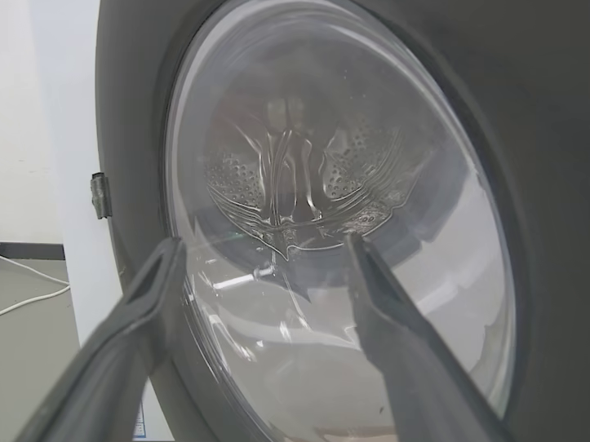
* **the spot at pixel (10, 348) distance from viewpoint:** 78 centimetres
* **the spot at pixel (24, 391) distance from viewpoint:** 70 centimetres
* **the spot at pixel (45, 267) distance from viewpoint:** 106 centimetres
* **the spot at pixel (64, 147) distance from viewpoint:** 40 centimetres
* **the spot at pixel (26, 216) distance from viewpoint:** 103 centimetres
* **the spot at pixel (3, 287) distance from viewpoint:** 96 centimetres
